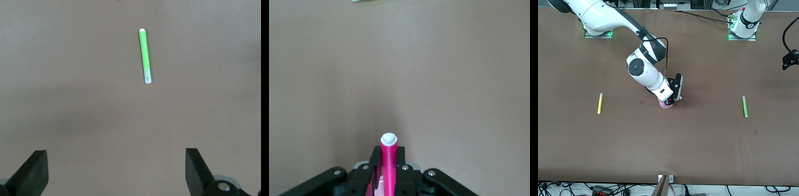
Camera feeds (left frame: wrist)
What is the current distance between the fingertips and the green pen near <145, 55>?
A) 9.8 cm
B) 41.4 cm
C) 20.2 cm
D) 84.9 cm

B

